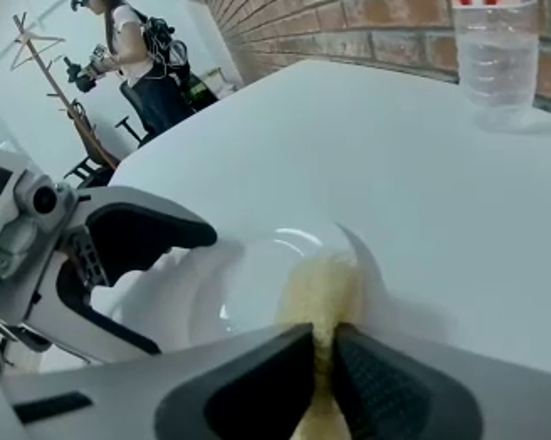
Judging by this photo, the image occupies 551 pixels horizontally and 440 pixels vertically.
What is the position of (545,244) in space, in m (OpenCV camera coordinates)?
(0.150, 0.017, 0.095)

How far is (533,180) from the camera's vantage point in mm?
120

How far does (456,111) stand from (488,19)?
11.4cm

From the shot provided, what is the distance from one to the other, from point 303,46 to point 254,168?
1.776 ft

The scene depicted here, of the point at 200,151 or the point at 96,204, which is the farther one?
the point at 200,151

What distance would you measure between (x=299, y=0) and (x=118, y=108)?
8.673ft

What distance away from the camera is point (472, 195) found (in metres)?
0.140

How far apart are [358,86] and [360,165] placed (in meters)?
0.211

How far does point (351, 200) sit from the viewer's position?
0.629 ft

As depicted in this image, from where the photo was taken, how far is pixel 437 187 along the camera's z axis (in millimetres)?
160

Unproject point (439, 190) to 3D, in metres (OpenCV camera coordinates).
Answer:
(0.117, -0.020, 0.158)

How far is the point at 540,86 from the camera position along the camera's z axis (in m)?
0.140

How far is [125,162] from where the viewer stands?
25.76 inches

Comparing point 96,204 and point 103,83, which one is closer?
point 96,204

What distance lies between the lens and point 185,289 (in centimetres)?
20.1

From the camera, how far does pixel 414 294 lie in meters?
0.123

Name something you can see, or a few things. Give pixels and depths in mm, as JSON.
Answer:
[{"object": "white plate", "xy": [246, 277], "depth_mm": 187}]

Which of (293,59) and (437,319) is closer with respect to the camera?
(437,319)
